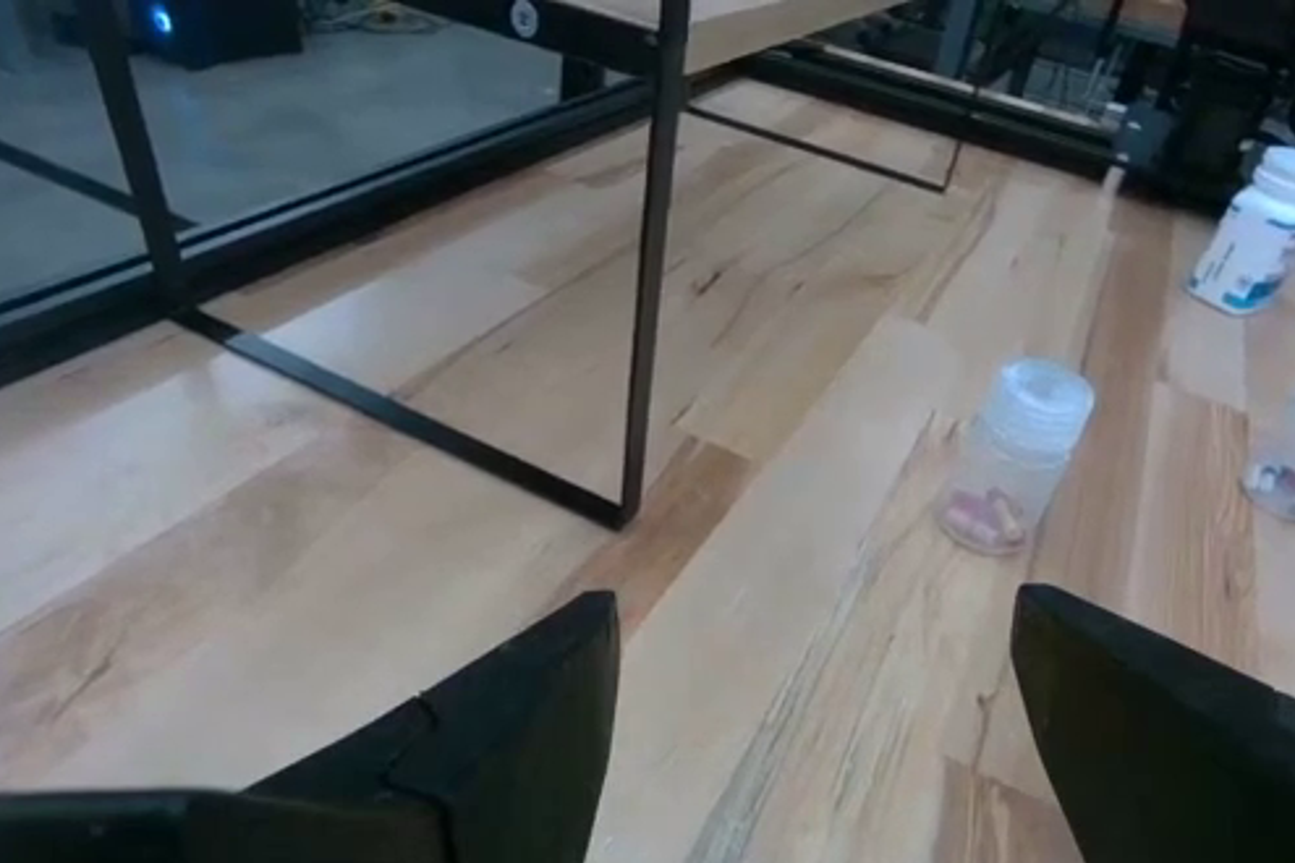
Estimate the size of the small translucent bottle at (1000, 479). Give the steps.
Real size ≈ 6.8 cm
Edge pixels: (968, 544), (1058, 364)
Size in the image = √((1058 − 968)² + (544 − 364)²) = 201 px
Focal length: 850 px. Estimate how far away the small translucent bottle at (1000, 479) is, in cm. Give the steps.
Distance = focal length × real size ÷ size in the image = 850 × 6.8 ÷ 201 = 28.8 cm
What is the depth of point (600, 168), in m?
0.508
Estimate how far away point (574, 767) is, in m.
0.086
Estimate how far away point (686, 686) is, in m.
0.231
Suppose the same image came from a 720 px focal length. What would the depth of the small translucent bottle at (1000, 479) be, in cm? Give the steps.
Distance = focal length × real size ÷ size in the image = 720 × 6.8 ÷ 201 = 24.4 cm
